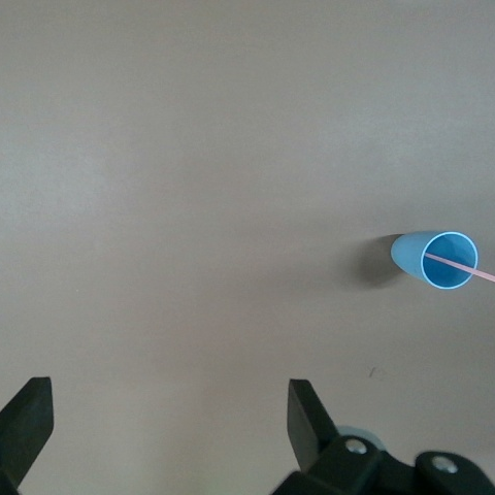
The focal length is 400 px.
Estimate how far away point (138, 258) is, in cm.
61.9
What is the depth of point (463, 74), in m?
0.60
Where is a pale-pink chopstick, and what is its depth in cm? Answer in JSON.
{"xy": [472, 270], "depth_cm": 50.5}
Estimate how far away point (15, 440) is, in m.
0.12
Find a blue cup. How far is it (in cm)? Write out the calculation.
Pixel: (454, 246)
Edge pixels: (434, 231), (434, 286)
Size in pixels = 286 - 231 = 55 px
True size: about 7.5 cm
Distance from the camera = focal length * true size / size in pixels = 400 * 7.5 / 55 = 54.5 cm
